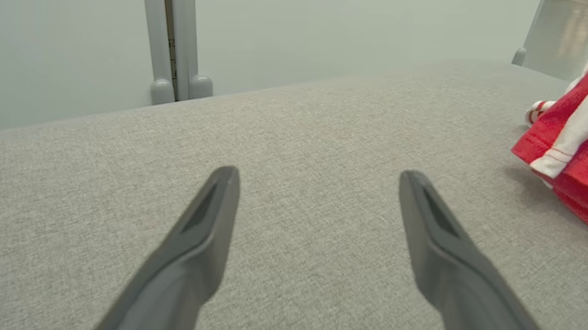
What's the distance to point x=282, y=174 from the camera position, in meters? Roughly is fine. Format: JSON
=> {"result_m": 0.26}
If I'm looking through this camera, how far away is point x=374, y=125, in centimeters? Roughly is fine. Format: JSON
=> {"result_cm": 34}
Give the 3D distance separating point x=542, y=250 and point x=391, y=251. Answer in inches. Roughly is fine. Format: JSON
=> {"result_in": 4}
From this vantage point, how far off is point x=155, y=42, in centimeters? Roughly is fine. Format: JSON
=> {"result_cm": 68}
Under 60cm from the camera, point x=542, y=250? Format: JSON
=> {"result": true}
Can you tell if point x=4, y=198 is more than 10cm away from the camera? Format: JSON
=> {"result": true}
